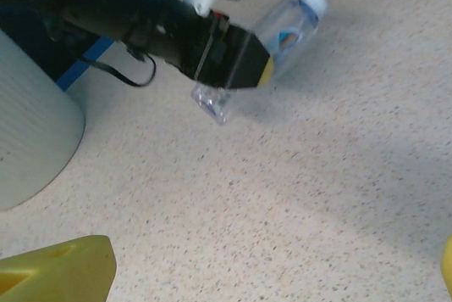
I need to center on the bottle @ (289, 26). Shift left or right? Right.
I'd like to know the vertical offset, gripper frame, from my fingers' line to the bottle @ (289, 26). 1.0 centimetres up.
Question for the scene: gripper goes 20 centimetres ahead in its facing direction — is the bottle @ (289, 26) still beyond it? Yes.
